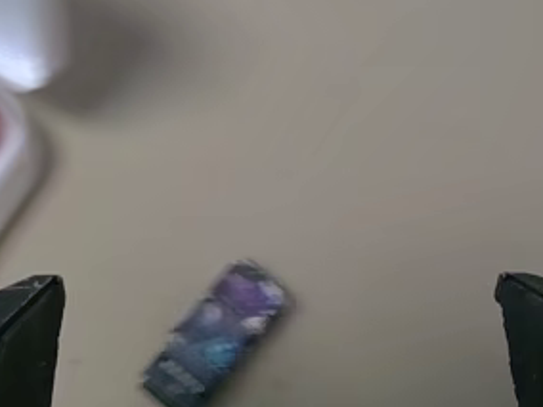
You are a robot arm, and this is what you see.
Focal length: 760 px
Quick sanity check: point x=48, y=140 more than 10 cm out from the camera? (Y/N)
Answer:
Y.
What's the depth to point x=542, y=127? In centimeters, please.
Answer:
That's 21.9 cm.
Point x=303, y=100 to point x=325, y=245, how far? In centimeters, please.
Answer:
4.4 cm or so.
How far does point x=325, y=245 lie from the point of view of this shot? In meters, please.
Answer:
Depth: 0.205 m.
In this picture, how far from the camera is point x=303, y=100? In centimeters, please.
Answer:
21.9 cm, roughly.
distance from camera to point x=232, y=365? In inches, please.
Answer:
Roughly 7.4 in.
